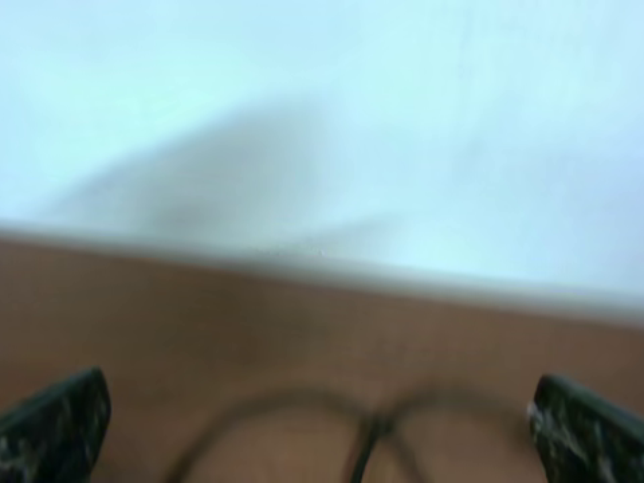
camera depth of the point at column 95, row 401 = 90 mm
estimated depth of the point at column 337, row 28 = 190 mm
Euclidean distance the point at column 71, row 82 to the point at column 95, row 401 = 216 mm
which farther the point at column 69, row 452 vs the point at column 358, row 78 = The point at column 358, row 78
